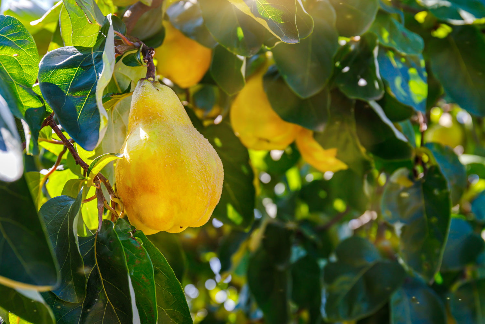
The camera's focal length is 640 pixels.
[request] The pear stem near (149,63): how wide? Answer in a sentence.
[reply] To grasp the pear stem near (149,63), the gripper must open about 5 mm.
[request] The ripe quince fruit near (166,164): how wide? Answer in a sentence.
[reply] To grasp the ripe quince fruit near (166,164), the gripper must open about 67 mm.
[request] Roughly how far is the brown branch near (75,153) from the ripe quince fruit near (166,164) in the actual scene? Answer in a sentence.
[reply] The actual distance between the brown branch near (75,153) and the ripe quince fruit near (166,164) is close to 67 mm.
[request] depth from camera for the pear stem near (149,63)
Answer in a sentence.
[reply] Looking through the camera, the pear stem near (149,63) is about 441 mm away.
